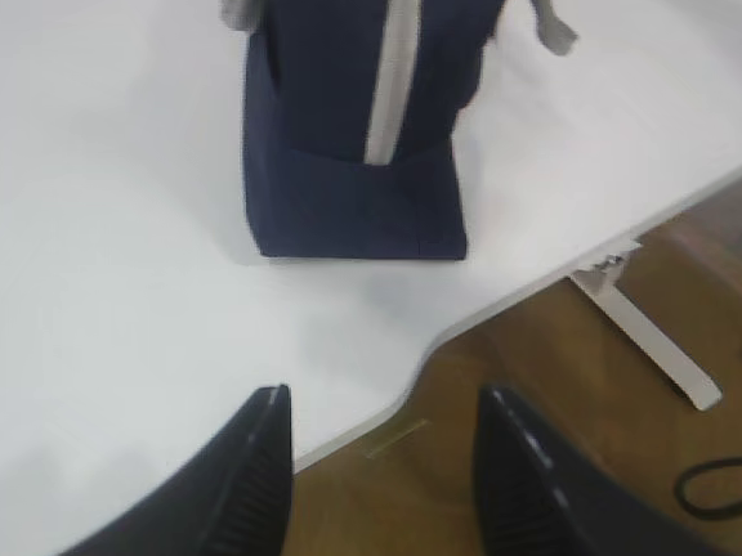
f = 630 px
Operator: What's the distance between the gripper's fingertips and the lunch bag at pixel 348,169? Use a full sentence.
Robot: Distance from the claw tips to the lunch bag at pixel 348,169 is estimated at 8.8 in.
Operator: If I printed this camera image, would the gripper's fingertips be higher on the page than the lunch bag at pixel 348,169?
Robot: No.
